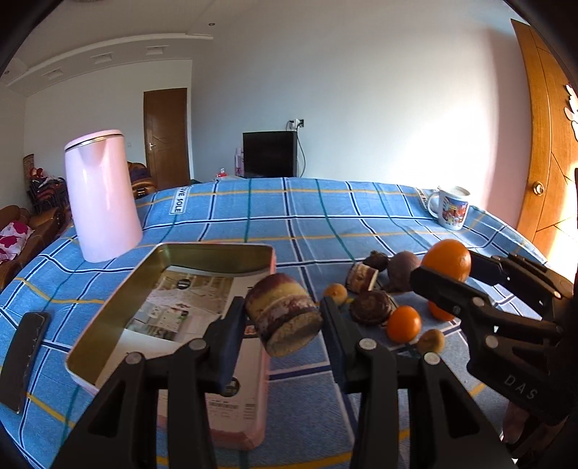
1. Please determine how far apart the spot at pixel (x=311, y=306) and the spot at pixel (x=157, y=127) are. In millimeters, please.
4508 mm
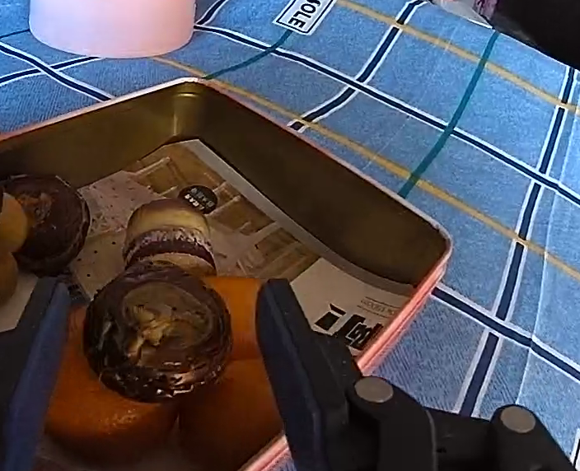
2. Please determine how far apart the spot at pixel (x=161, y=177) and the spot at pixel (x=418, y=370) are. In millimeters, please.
149 mm
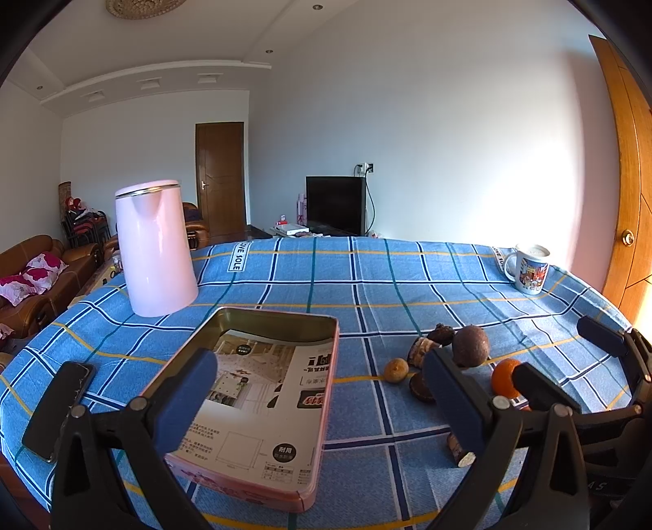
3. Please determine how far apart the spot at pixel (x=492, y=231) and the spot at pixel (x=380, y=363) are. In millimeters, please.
1227 mm
